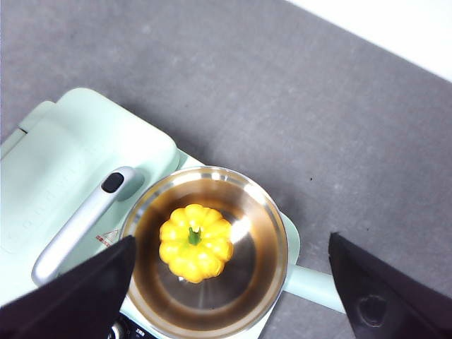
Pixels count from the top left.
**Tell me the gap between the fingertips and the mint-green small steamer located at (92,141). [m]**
It measures 0.31 meters.

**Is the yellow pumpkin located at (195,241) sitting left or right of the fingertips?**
Left.

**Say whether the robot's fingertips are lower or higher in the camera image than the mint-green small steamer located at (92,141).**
The robot's fingertips are lower in the camera image.

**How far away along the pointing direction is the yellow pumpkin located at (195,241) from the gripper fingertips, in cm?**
17 centimeters more.

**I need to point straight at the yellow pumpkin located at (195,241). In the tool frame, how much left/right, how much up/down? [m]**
The in-plane displacement from the gripper axis to the yellow pumpkin located at (195,241) amounts to 0.04 meters to the left and 0.11 meters down.

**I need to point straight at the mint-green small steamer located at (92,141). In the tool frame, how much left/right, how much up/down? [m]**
Shift 0.16 meters to the left and 0.03 meters down.

